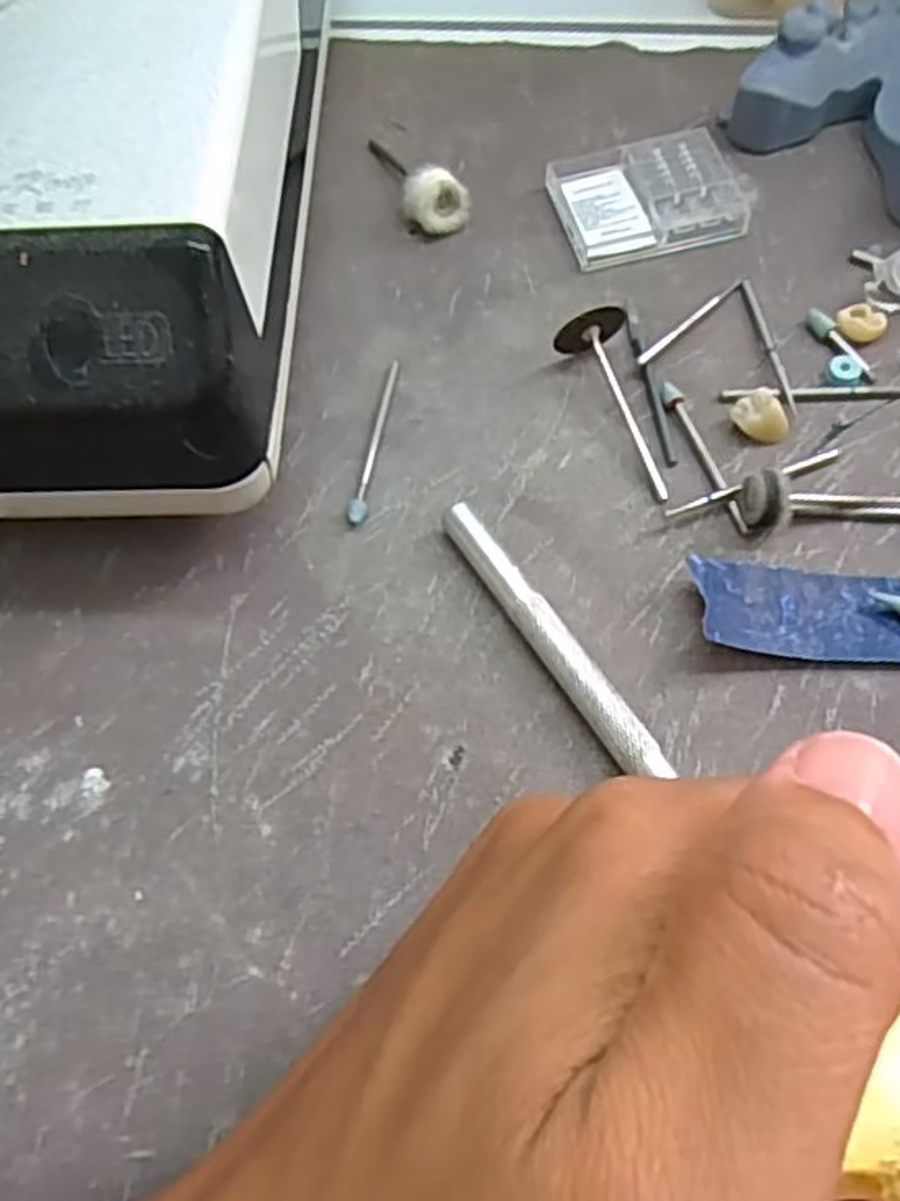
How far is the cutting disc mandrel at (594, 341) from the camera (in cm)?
21.5
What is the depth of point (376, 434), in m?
0.218
